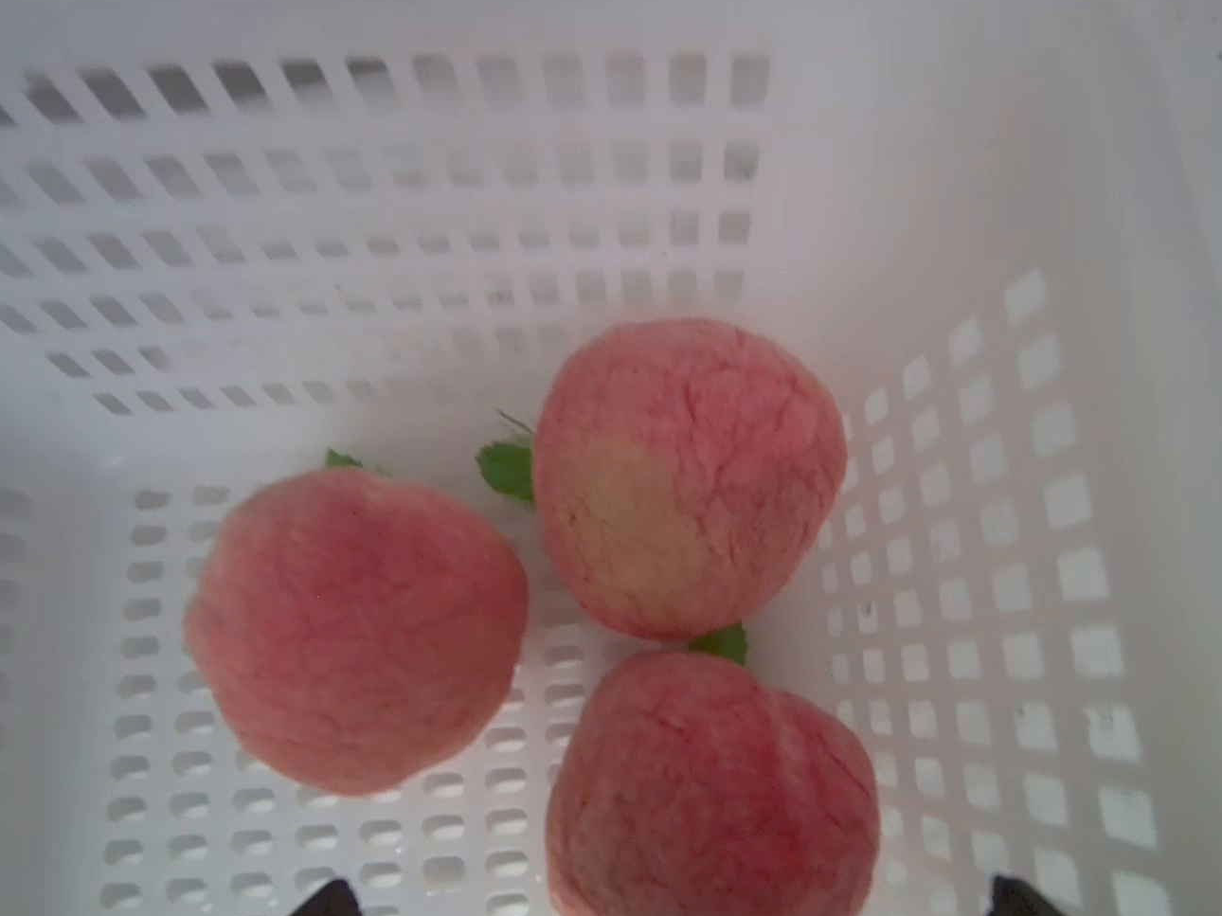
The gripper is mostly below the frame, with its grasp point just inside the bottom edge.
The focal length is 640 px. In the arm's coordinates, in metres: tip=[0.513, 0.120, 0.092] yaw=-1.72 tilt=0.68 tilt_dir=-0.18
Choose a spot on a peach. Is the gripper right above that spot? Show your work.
Peach: at (712, 813)
Going straight down, the gripper lands at: (671, 893)
Error right in the picture ≈ 0.006 m
Error up in the picture ≈ 0.012 m
Picture right, in the arm's axes = (cos(yaw), sin(yaw)) = (cos(-1.72), sin(-1.72)) = (-0.149, -0.989)
Picture up, in the arm's axes = (-sin(yaw), cos(yaw)) = (0.989, -0.149)
Move = error right * picture right + error up * picture up = 0.006 * (-0.149, -0.989) + 0.012 * (0.989, -0.149) = (0.011, -0.008) m
Target = tip + move = (0.513, 0.120) + (0.011, -0.008) = (0.524, 0.112) m
Length of the move = sqrt(0.011^2 + (-0.008)^2) = 0.014 m
Lined up (within 0.02 m)? 0.014 < 0.02, so yes
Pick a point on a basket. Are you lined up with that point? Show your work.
Basket: at (157, 237)
Going straight down, the gripper lands at: (671, 893)
Error right in the picture ≈ -0.105 m
Error up in the picture ≈ 0.111 m
Picture right, in the arm's axes = (cos(yaw), sin(yaw)) = (cos(-1.72), sin(-1.72)) = (-0.149, -0.989)
Picture up, in the arm's axes = (-sin(yaw), cos(yaw)) = (0.989, -0.149)
Move = error right * picture right + error up * picture up = -0.105 * (-0.149, -0.989) + 0.111 * (0.989, -0.149) = (0.125, 0.087) m
Target = tip + move = (0.513, 0.120) + (0.125, 0.087) = (0.638, 0.207) m
Length of the move = sqrt(0.125^2 + 0.087^2) = 0.152 m
Lined up (within 0.02 m)? 0.152 >= 0.02, so no
